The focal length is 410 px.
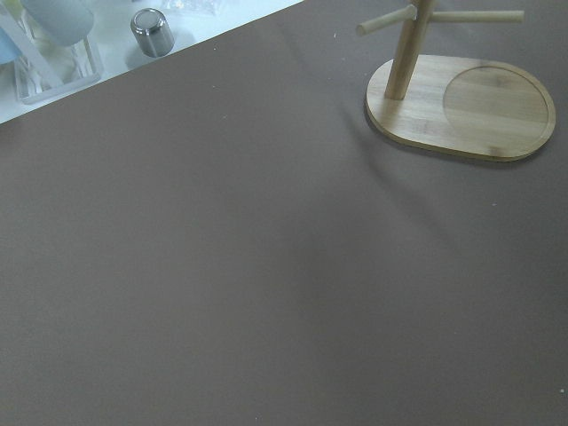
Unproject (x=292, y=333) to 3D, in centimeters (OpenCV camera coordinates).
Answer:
(0.8, 11.7, 40.8)

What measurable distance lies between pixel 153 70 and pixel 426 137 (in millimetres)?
358

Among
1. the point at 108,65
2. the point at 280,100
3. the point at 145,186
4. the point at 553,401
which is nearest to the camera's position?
the point at 553,401

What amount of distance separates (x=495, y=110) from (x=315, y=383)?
0.37 meters

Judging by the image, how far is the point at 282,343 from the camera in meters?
0.41

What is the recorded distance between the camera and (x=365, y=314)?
41.1 centimetres

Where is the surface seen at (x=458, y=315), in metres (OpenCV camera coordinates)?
(0.171, 0.099, 0.407)

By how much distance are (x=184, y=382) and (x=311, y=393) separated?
122 mm

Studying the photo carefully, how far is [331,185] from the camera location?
467 mm

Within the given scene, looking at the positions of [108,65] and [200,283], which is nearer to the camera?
[200,283]

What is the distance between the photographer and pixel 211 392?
39.1 cm

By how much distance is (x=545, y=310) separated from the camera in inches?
15.92

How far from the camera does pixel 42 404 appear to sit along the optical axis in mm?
395

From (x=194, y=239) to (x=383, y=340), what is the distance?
0.729 ft

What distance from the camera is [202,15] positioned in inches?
27.91

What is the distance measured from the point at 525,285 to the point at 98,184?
0.48 m

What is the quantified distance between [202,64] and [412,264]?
1.197ft

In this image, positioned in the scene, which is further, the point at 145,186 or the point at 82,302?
the point at 145,186

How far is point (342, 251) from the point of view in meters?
0.44

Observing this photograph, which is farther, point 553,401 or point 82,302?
point 82,302

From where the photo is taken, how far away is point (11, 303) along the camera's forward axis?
0.43m

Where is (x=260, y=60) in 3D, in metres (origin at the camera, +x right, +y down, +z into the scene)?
(-0.031, -0.203, 0.540)

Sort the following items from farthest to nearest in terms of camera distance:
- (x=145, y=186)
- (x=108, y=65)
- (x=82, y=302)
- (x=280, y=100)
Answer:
(x=108, y=65)
(x=280, y=100)
(x=145, y=186)
(x=82, y=302)
